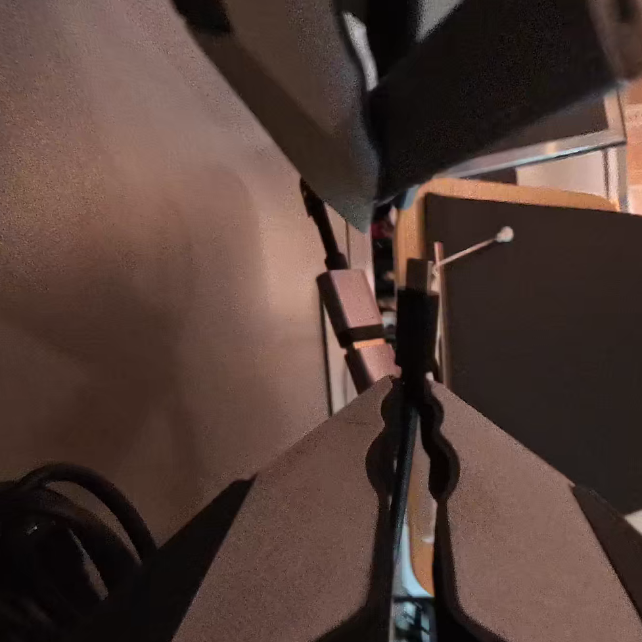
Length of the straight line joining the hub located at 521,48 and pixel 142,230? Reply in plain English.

Looks like 162 mm.

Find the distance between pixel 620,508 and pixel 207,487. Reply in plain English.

About 423 mm apart.

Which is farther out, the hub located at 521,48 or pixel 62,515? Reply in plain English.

Looks like pixel 62,515.

